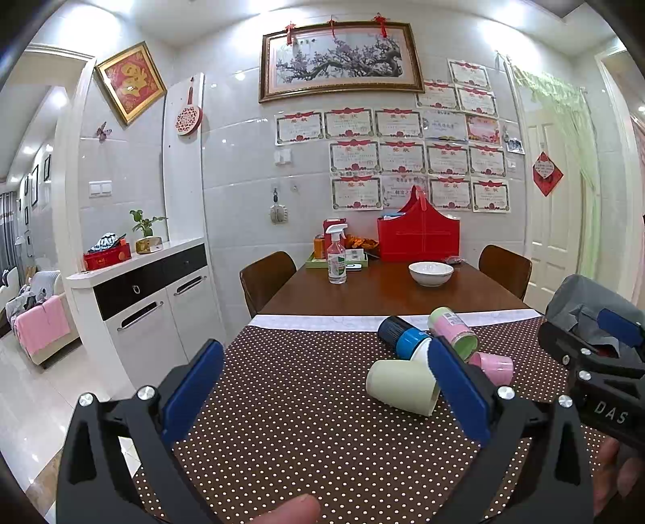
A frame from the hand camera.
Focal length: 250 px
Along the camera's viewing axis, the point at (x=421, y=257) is 46.2 inches out.
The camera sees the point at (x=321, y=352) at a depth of 19.9 inches.
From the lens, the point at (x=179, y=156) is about 54.0 inches away.
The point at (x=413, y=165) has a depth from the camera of 48.7 inches.
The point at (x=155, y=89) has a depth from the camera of 44.1 inches.
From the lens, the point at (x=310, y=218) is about 55.2 inches away.
